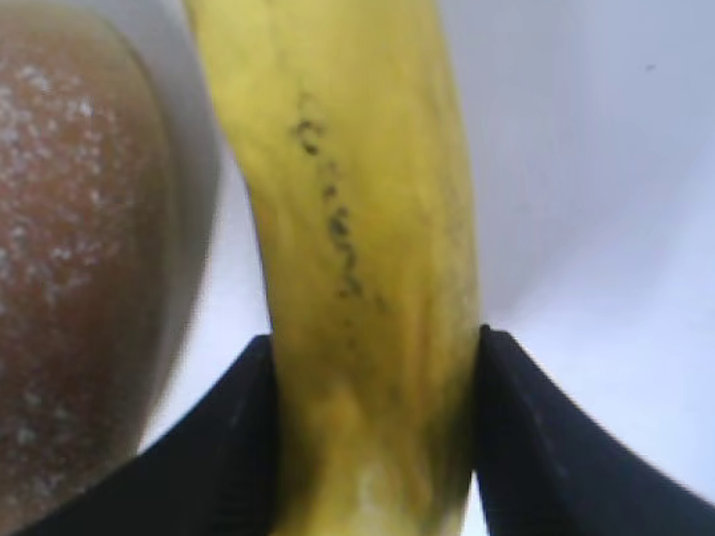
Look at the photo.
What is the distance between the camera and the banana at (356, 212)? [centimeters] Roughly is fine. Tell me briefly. The banana at (356, 212) sits 9 centimeters from the camera.
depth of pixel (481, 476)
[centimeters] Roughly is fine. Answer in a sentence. The estimated depth of pixel (481, 476) from the camera is 11 centimeters.
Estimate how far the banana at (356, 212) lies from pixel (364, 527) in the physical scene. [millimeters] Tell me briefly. Straight-line distance, pixel (364, 527) to the banana at (356, 212): 48 millimeters.
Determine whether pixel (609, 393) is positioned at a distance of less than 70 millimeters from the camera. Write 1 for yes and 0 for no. 0
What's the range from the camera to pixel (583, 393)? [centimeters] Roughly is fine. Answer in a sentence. From the viewpoint of this photo, pixel (583, 393) is 15 centimeters away.
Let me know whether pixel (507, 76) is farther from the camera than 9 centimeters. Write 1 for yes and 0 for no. 1
